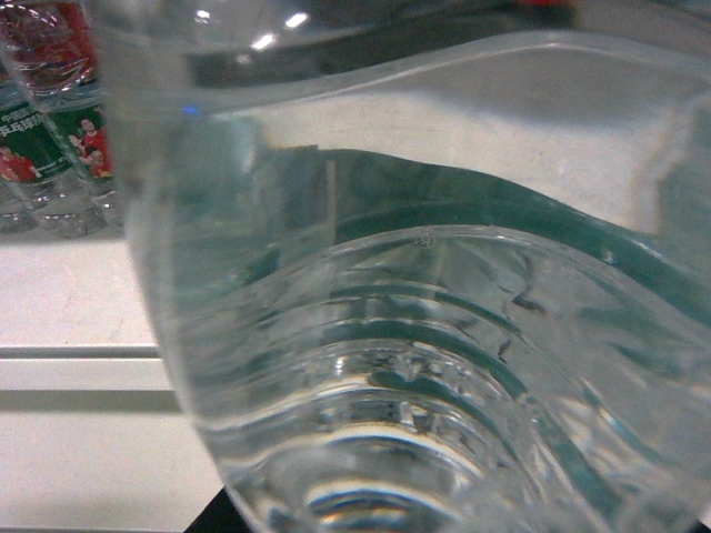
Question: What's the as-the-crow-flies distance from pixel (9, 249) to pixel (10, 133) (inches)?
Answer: Approximately 5.2 inches.

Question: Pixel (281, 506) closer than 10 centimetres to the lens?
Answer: yes

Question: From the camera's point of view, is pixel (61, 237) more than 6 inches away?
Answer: yes

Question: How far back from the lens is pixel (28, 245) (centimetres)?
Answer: Depth: 39.2 centimetres.

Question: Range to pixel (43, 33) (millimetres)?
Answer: 265 millimetres.

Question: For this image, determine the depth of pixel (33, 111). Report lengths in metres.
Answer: I'd estimate 0.303 metres.

